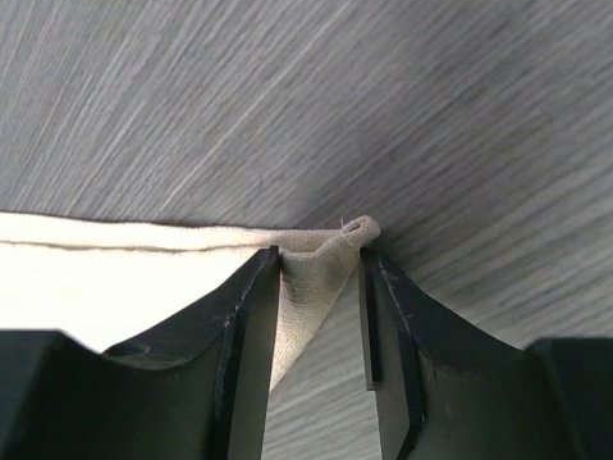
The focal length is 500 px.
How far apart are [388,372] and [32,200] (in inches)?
8.37

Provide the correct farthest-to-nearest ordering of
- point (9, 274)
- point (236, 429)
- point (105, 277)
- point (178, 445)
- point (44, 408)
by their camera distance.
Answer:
1. point (9, 274)
2. point (105, 277)
3. point (236, 429)
4. point (178, 445)
5. point (44, 408)

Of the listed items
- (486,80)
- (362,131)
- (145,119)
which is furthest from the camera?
(145,119)

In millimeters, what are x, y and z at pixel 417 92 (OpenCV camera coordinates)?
(30, -36, 130)

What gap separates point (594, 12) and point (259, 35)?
91 millimetres

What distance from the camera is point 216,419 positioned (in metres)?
0.071

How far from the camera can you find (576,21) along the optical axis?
0.106 m

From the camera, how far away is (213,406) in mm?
69

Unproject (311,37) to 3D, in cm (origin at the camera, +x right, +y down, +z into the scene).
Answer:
(0.2, -5.5, 14.1)

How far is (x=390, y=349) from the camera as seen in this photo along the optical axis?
0.296ft

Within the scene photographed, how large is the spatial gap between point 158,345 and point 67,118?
0.545 ft

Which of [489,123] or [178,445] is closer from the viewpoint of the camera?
[178,445]

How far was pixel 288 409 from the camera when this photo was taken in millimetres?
194

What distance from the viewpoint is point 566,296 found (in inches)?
4.96

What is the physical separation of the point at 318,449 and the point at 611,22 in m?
0.167

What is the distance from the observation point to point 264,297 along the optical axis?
0.113m

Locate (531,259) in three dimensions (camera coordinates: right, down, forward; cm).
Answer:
(5.9, 0.8, 12.8)

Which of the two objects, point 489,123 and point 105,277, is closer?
point 489,123

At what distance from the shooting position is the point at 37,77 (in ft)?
0.699

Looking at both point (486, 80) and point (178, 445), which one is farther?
point (486, 80)

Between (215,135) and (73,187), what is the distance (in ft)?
0.294

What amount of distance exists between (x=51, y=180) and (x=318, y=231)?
0.140m

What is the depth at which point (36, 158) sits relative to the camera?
232 mm
